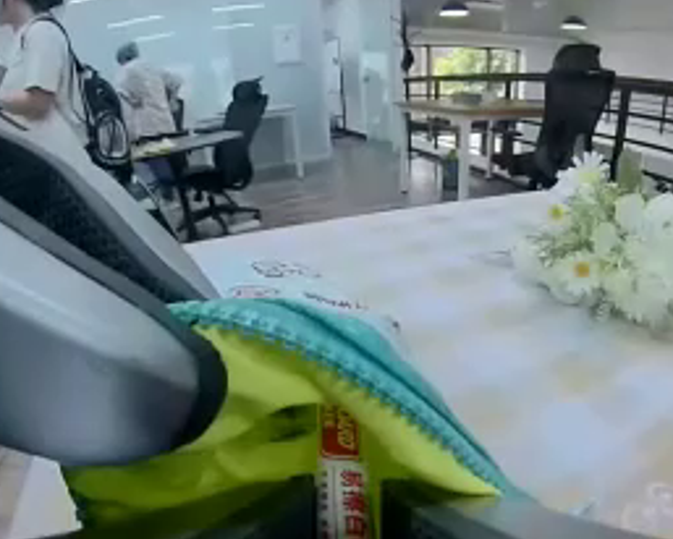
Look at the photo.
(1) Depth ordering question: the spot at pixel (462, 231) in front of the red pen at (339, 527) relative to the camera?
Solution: no
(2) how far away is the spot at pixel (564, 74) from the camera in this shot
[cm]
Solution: 187.2 cm
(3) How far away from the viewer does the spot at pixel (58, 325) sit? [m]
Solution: 0.044 m
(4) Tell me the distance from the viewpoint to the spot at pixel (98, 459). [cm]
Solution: 4.9 cm
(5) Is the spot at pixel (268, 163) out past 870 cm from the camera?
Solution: no
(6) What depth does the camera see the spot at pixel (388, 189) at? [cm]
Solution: 382.3 cm
